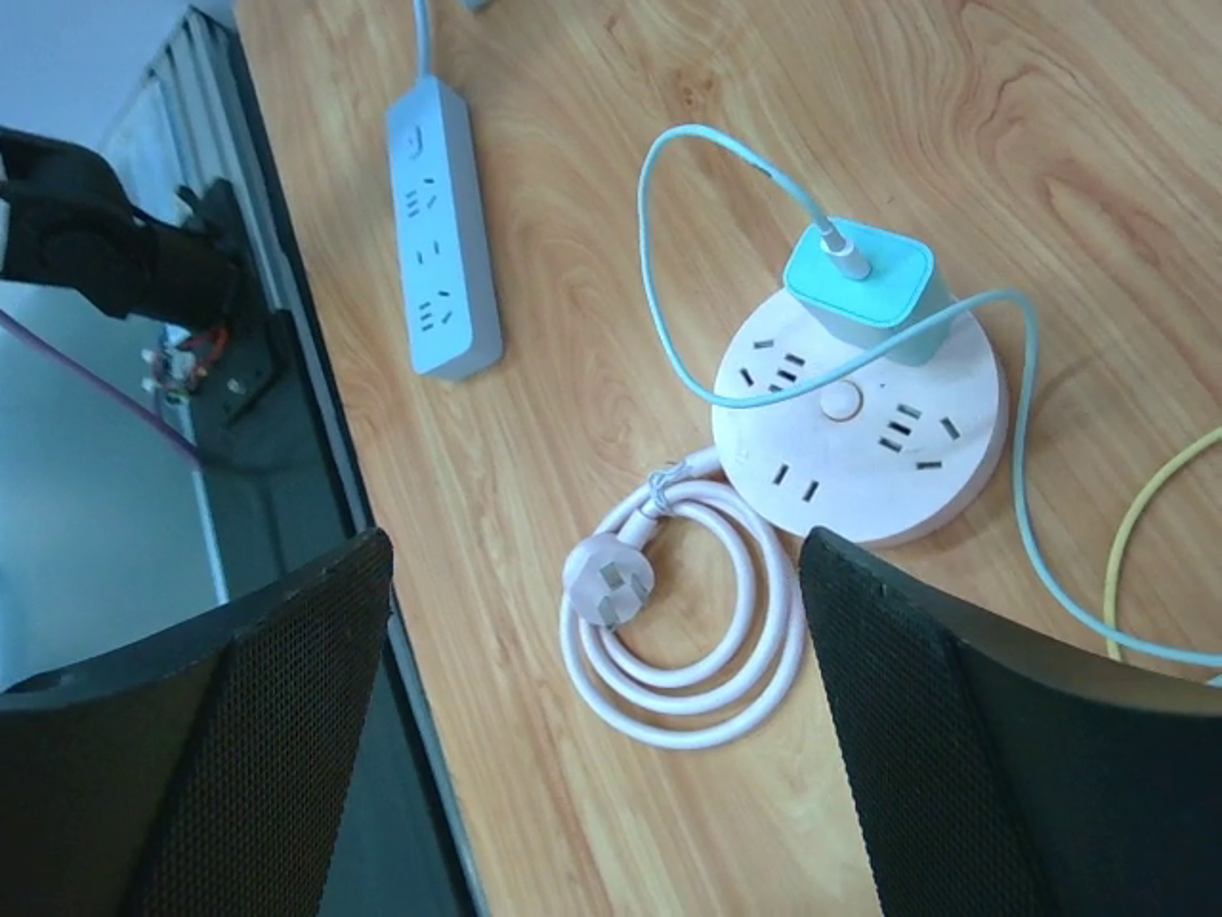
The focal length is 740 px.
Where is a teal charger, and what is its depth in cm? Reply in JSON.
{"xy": [902, 291], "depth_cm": 21.0}
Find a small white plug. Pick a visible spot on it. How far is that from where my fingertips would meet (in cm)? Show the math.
Where the fingertips would meet: at (597, 556), depth: about 14.9 cm
Small white plug: at (608, 574), depth: about 30.1 cm
Forward = object depth - fingertip depth = 30.1 - 14.9 = 15.2 cm
Right of the fingertips: about 0.3 cm
Down from the fingertips: about 2.8 cm
Total distance = sqrt(forward^2 + right^2 + down^2) = sqrt(15.2^2 + 0.3^2 + 2.8^2) = 15.5 cm
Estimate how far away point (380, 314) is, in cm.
45.1
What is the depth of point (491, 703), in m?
0.361
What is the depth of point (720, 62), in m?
0.340
